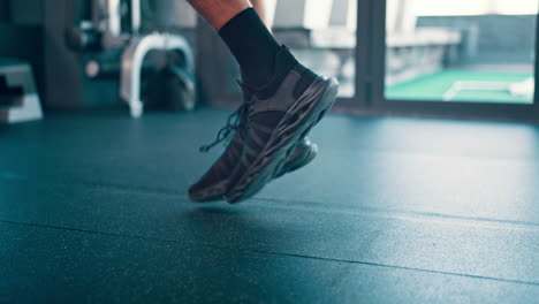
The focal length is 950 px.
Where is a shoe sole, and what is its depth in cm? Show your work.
Location: (286, 138)
Edge pixels: (233, 203), (334, 78)
Size in pixels = √((334 − 233)² + (203 − 78)²) = 161 px
Physical size ≈ 25.8 cm
Depth = focal length × physical size / size in pixels = 950 × 25.8 / 161 = 152.2 cm
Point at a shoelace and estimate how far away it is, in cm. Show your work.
Location: (230, 126)
Edge pixels: (205, 152), (251, 101)
Size in pixels = √((251 − 205)² + (152 − 101)²) = 69 px
Physical size ≈ 12.0 cm
Depth = focal length × physical size / size in pixels = 950 × 12.0 / 69 = 165.2 cm
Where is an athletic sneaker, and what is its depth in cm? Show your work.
Location: (276, 123)
Edge pixels: (229, 202), (309, 69)
Size in pixels = √((309 − 229)² + (202 − 69)²) = 155 px
Physical size ≈ 25.2 cm
Depth = focal length × physical size / size in pixels = 950 × 25.2 / 155 = 154.5 cm
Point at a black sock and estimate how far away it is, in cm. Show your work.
Location: (251, 47)
Edge pixels: (238, 14), (266, 84)
Size in pixels = √((266 − 238)² + (84 − 14)²) = 75 px
Physical size ≈ 12.3 cm
Depth = focal length × physical size / size in pixels = 950 × 12.3 / 75 = 155.8 cm
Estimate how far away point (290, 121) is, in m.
1.536
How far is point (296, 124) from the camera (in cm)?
153.1
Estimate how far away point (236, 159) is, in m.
1.602
